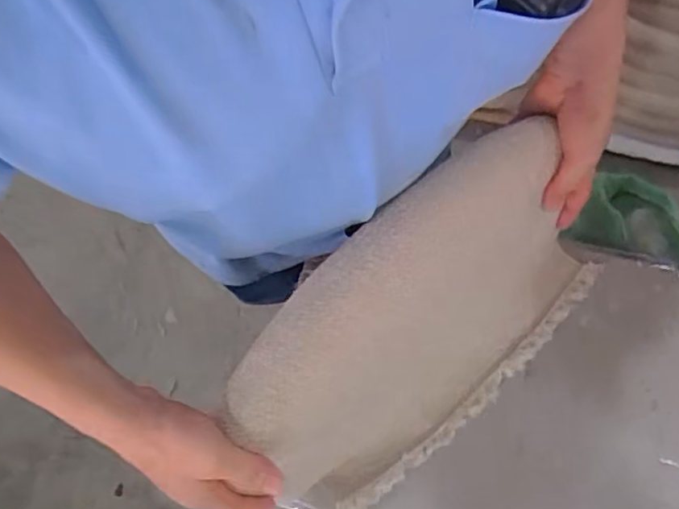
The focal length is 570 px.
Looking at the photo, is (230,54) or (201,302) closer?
(230,54)

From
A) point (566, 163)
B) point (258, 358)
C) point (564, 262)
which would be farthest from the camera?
point (564, 262)

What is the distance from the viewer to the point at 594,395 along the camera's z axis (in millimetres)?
631

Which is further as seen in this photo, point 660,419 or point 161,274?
point 161,274

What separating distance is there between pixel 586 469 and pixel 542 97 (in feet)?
1.29

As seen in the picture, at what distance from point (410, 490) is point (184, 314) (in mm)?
951

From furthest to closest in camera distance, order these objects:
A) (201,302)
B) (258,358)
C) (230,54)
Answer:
(201,302)
(258,358)
(230,54)

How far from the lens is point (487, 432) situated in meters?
0.64

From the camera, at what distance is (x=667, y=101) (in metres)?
1.23

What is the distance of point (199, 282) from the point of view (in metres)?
1.48

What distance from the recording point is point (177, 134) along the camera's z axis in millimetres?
263

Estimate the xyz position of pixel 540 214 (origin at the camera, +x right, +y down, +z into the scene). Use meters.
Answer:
(0.199, -0.039, 0.564)

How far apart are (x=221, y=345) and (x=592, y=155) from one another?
108.6cm

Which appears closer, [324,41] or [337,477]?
[324,41]

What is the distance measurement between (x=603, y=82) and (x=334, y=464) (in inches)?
17.54

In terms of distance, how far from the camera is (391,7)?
0.863 ft

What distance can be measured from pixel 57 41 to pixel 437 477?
0.56 metres

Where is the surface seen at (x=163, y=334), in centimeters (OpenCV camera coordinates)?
(-43.3, 19.7, 141.5)

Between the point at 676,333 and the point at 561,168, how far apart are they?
0.27 meters

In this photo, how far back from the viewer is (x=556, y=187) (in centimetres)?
54.0

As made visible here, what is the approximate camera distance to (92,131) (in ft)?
0.85

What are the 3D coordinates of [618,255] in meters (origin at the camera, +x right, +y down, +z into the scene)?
(0.333, 0.002, 0.679)

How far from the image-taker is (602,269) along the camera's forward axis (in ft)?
2.15
